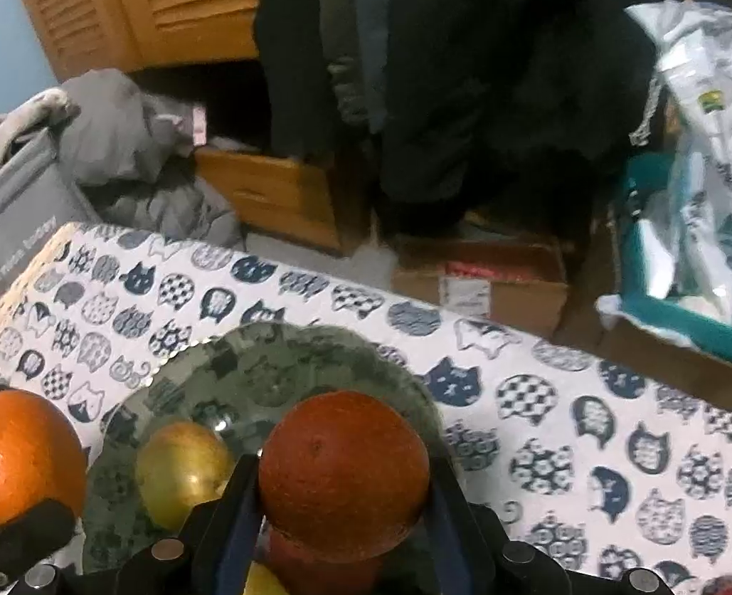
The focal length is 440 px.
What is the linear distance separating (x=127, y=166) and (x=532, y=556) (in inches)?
31.04

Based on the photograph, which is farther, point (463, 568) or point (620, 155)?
point (620, 155)

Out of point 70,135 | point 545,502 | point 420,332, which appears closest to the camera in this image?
point 545,502

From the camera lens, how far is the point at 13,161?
38.1 cm

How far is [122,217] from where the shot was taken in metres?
0.723

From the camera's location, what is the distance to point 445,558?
79 millimetres

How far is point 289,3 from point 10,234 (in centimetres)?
43.4

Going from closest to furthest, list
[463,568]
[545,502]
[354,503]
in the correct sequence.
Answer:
1. [463,568]
2. [354,503]
3. [545,502]

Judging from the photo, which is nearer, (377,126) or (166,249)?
(166,249)

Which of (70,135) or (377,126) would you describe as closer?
(377,126)

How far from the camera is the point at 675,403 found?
0.250m

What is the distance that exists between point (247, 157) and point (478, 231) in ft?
1.474

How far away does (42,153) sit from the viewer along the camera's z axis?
41.5cm

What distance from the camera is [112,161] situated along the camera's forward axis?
0.635 meters

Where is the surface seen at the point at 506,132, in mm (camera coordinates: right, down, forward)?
(177, -211, 509)

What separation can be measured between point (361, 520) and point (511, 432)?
19.9 cm

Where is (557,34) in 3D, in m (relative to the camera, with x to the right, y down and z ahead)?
(0.216, -0.304, 0.398)

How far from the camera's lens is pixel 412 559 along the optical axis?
0.218 m

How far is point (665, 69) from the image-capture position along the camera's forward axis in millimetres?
283

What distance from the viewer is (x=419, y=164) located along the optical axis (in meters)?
0.476

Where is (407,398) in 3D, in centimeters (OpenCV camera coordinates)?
(2.8, 6.5, 28.0)

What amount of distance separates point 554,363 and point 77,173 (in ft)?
2.442

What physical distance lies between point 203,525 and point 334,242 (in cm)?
79.2
